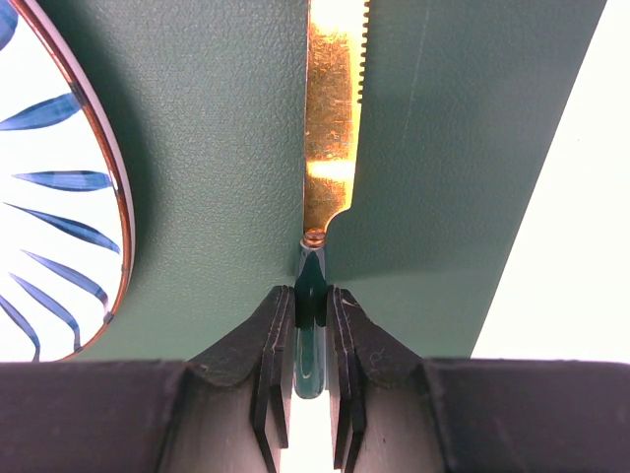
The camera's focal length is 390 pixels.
For someone looking through this camera's viewfinder, is the plate located at (49, 197) on their left or right?
Options: left | right
left

Turning the photo upside down by flipping it top to bottom, on which side would the plate located at (49, 197) appear, right or left?
Options: left | right
left

